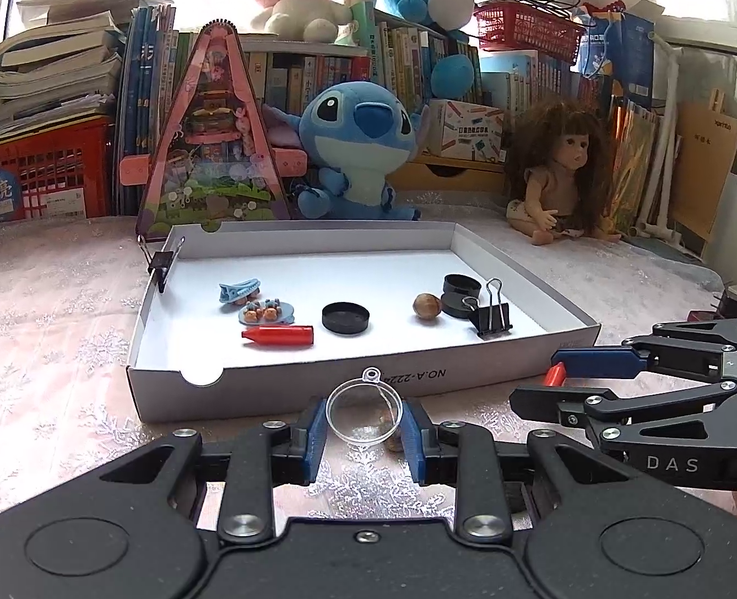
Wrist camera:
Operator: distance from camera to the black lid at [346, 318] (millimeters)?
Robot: 291 mm.
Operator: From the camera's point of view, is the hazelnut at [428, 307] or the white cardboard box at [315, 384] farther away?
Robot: The hazelnut.
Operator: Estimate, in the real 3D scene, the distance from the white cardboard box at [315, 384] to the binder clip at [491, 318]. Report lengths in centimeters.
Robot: 15.7 cm.
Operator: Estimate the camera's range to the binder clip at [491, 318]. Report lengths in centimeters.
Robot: 29.9 cm.
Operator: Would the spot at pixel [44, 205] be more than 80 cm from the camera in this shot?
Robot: No.
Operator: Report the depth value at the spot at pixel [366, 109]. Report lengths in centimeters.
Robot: 43.9 cm.
